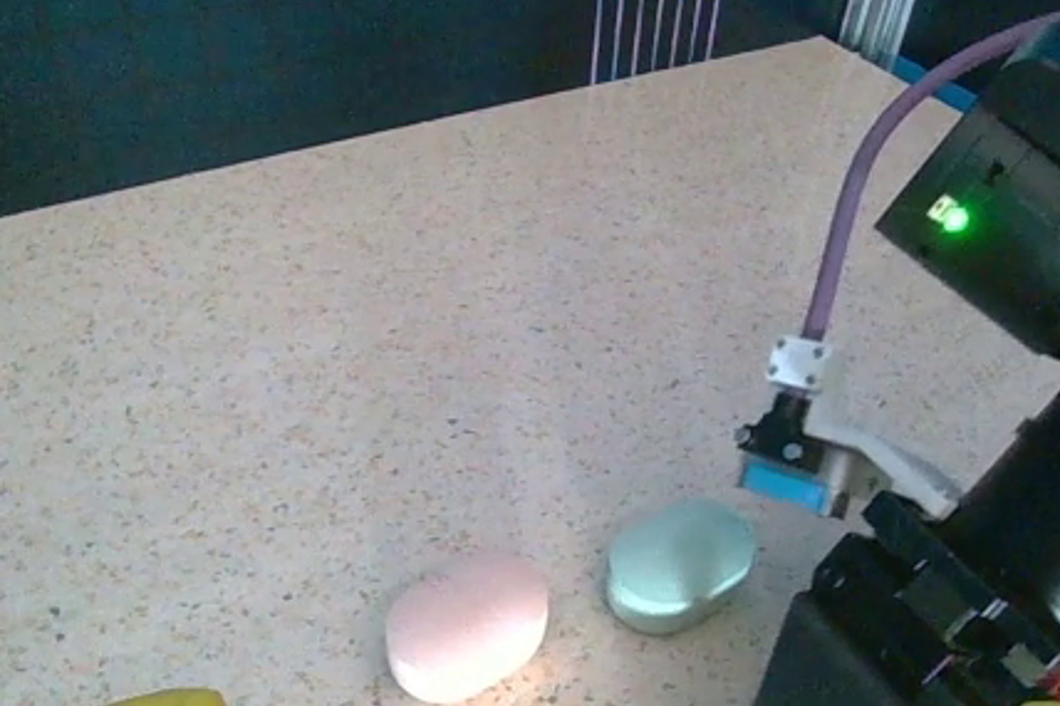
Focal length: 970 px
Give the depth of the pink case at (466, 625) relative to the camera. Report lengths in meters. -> 0.326 m
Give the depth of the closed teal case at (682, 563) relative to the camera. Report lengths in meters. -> 0.354 m
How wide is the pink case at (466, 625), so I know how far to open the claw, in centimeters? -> 4.2 cm
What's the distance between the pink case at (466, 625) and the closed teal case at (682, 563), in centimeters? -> 8.2 cm
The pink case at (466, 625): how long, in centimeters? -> 6.0 cm
